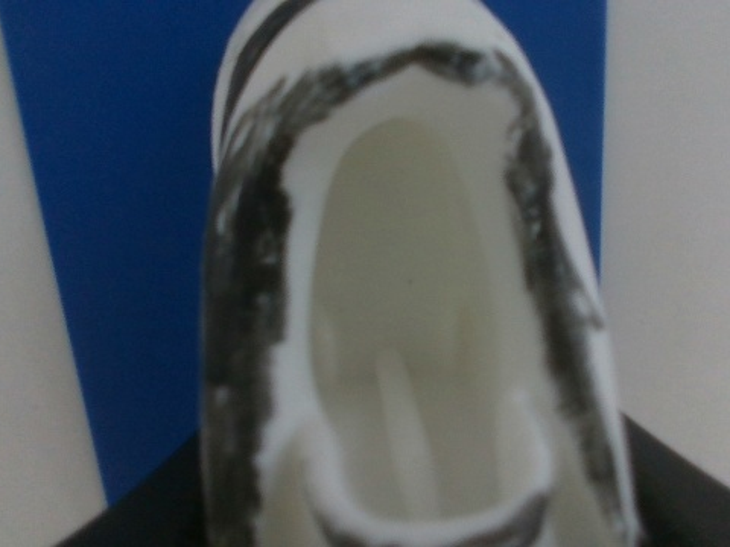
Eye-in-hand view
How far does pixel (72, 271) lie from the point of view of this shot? ~14.1 cm
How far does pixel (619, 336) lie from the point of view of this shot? ~13.8 cm
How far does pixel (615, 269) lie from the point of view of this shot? ~13.5 cm
